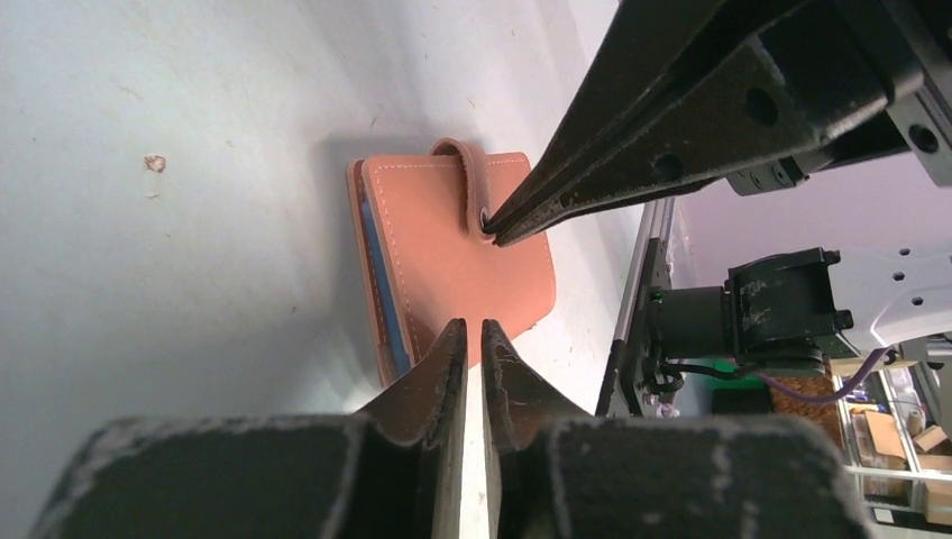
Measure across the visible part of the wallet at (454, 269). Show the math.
Actual size ≈ 7.3 cm
Opposite edges: (427, 155), (476, 362)
Size in the image = sqrt((476 - 427)^2 + (362 - 155)^2) = 213 px
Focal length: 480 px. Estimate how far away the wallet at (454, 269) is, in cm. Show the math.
Depth = focal length * actual size / size in the image = 480 * 7.3 / 213 = 16.5 cm
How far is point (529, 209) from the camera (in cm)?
15.8
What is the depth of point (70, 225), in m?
0.09
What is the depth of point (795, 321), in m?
0.34
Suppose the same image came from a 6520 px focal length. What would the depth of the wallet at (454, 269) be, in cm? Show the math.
Depth = focal length * actual size / size in the image = 6520 * 7.3 / 213 = 223.5 cm
